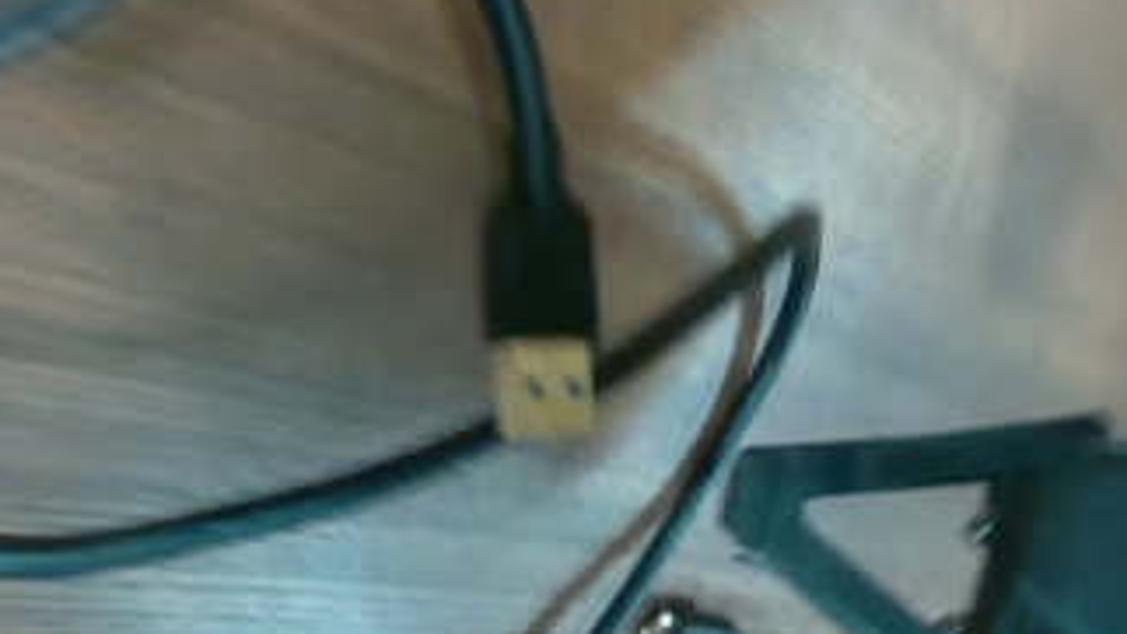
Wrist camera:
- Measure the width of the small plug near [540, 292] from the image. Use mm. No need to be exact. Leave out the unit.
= 19
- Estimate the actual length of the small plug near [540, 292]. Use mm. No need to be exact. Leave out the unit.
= 41
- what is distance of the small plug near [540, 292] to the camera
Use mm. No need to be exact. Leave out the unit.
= 196
